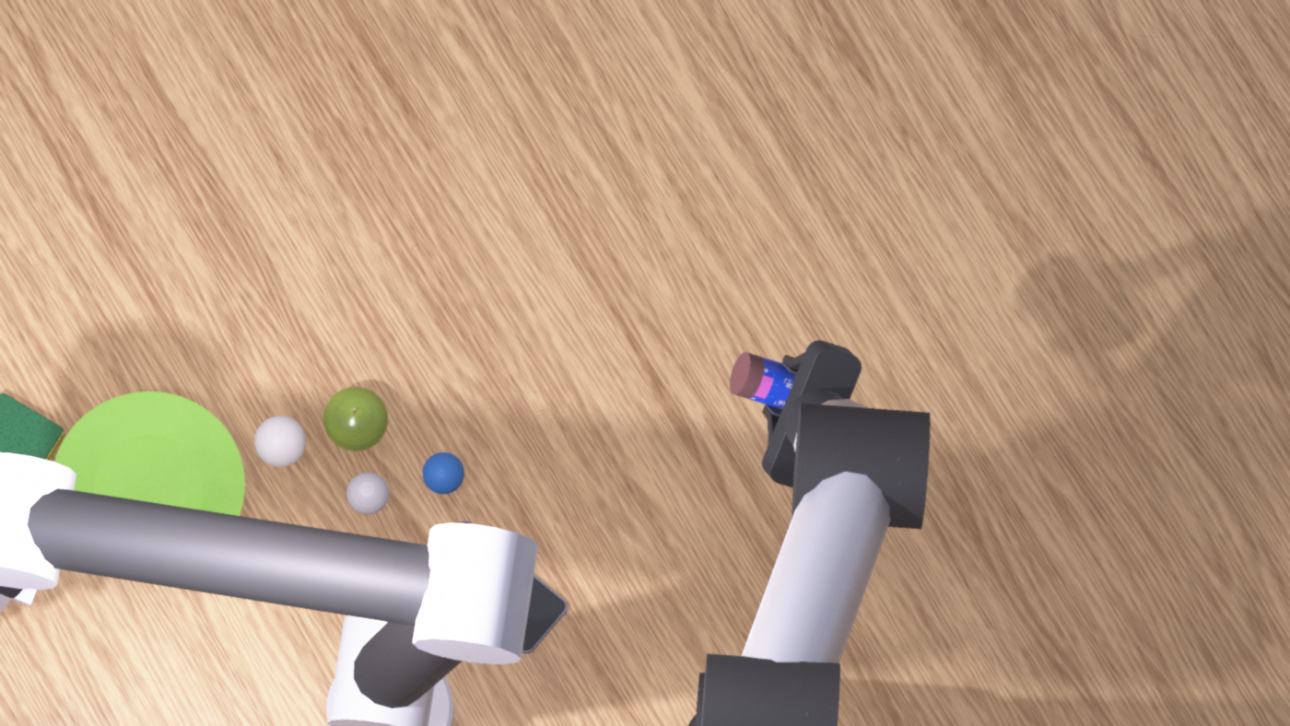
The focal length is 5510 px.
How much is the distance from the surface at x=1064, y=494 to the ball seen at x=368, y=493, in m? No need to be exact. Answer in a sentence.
The distance separating the surface at x=1064, y=494 and the ball seen at x=368, y=493 is roughly 0.7 metres.
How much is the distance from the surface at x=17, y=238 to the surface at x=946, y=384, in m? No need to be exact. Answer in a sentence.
The distance separating the surface at x=17, y=238 and the surface at x=946, y=384 is roughly 1.0 metres.
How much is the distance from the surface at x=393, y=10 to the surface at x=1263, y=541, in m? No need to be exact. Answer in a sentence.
The distance separating the surface at x=393, y=10 and the surface at x=1263, y=541 is roughly 1.0 metres.
